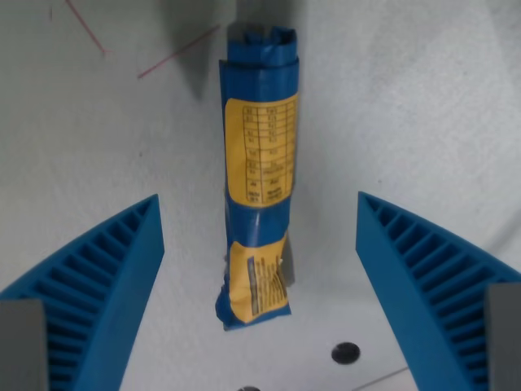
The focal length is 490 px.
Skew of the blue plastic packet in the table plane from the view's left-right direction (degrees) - 90°
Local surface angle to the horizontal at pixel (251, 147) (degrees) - 24°
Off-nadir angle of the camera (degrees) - 26°
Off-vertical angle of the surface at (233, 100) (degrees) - 43°
